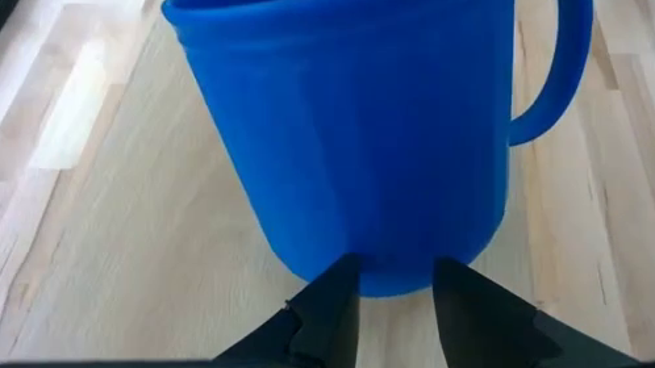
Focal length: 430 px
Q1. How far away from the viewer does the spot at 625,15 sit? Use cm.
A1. around 43.6 centimetres

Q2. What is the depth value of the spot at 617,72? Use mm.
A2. around 398 millimetres

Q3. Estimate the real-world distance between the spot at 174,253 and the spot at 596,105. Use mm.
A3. around 386 millimetres

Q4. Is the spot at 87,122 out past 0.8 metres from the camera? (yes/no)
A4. no

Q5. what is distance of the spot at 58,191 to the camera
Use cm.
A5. around 37.5 centimetres

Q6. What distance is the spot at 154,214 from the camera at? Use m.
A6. around 0.187 metres

